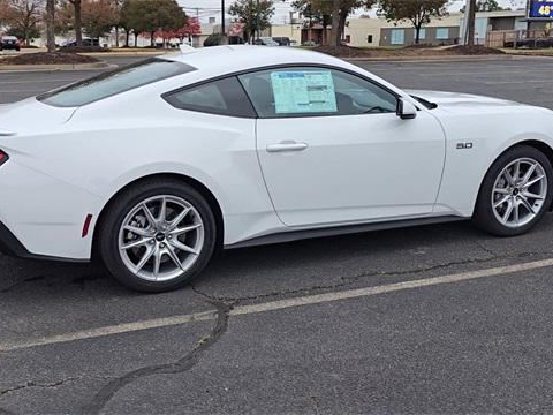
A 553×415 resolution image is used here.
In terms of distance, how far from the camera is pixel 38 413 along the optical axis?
2.83m

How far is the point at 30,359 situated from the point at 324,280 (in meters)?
1.96

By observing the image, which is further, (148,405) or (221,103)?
(221,103)

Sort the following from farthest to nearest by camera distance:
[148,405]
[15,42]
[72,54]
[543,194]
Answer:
[15,42]
[72,54]
[543,194]
[148,405]

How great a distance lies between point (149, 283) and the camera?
405cm

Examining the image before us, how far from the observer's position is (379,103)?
15.3ft

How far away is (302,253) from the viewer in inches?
194

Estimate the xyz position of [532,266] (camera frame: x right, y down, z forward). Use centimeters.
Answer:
(182, 42, 465)

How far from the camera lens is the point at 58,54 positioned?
2544 centimetres

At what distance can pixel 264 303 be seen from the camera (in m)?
4.01

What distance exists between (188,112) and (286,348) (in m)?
1.64

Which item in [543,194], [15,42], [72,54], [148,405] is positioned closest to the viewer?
[148,405]

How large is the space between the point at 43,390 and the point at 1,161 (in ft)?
4.58

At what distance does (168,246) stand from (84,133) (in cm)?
87

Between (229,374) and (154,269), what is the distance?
1.11 m

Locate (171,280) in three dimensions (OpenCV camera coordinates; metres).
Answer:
(-0.68, 0.47, 4.11)

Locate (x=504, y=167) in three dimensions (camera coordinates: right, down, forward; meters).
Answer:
(1.76, -0.31, 5.06)

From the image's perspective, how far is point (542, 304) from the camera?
13.3ft

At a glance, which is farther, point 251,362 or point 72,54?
point 72,54

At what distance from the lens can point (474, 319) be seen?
12.6 feet

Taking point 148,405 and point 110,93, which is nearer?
point 148,405

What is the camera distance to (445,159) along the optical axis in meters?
4.81

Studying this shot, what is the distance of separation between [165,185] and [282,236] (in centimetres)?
95
